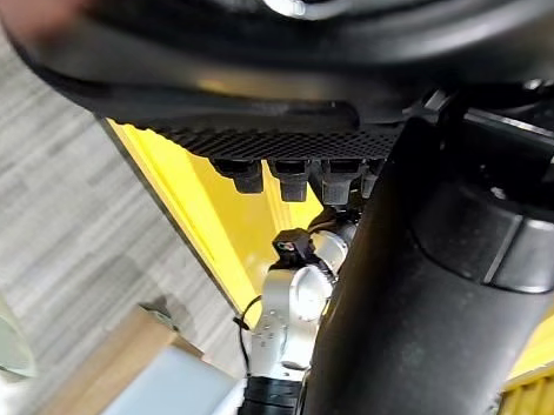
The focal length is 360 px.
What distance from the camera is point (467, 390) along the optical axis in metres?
0.06

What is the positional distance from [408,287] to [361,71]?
3.5 centimetres

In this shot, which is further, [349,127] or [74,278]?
[74,278]

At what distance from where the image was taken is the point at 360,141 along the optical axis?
0.269 feet

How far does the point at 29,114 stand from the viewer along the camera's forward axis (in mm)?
863

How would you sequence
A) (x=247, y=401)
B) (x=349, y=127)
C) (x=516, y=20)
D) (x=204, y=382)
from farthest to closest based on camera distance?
(x=204, y=382)
(x=247, y=401)
(x=349, y=127)
(x=516, y=20)

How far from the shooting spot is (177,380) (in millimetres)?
1076

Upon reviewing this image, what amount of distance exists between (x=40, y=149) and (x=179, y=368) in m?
0.70

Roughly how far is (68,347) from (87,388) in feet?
0.51

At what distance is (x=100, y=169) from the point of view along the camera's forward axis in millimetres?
1039

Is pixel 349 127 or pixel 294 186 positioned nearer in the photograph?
pixel 349 127

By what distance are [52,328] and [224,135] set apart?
1.26m

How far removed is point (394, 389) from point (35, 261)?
1134mm

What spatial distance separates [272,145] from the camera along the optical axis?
8.6 centimetres

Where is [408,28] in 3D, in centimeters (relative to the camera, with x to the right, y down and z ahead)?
(1.7, -2.3, 4.6)

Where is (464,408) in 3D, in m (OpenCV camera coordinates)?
(0.034, 0.037, 0.059)

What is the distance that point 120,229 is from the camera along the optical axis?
1.18 metres

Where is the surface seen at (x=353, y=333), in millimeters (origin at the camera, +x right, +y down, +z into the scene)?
(14, 24, 65)

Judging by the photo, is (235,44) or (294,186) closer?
(235,44)

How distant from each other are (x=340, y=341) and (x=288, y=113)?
44 mm

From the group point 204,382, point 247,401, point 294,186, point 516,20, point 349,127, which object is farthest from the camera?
point 204,382

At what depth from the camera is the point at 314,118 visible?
0.06m

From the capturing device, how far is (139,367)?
1.11 meters
